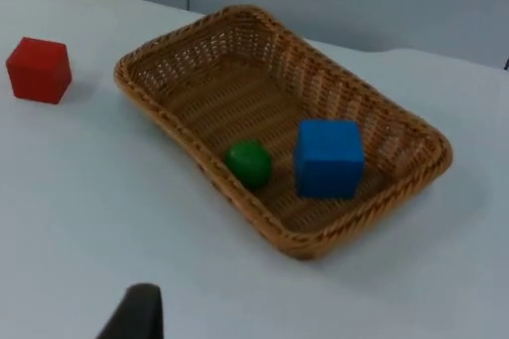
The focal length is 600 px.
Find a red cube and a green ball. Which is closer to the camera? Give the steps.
Red cube: at (37, 65), depth: about 62.5 cm
Green ball: at (249, 161), depth: about 53.1 cm
Depths: 53.1 < 62.5
Answer: green ball
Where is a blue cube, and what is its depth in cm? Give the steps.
Position in the image: (328, 159)
Endpoints: (327, 197), (330, 120)
Span in pixels = sqrt((330 - 327)^2 + (197 - 120)^2) = 77 px
Actual span: about 6.8 cm
Depth = focal length * actual span / span in pixels = 600 * 6.8 / 77 = 53.0 cm
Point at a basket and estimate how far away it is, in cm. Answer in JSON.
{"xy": [229, 79], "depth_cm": 66.3}
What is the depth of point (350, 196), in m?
0.542
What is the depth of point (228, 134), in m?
0.604
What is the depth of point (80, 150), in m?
0.606
